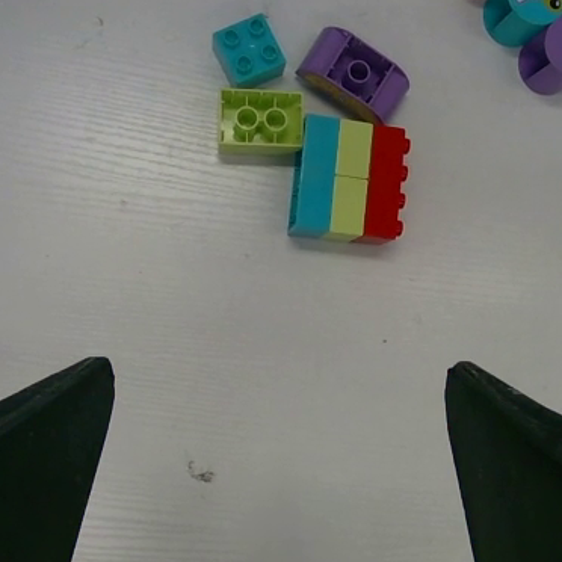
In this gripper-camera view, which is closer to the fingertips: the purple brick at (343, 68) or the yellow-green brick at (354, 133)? the yellow-green brick
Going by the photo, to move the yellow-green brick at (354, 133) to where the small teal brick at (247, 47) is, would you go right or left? left
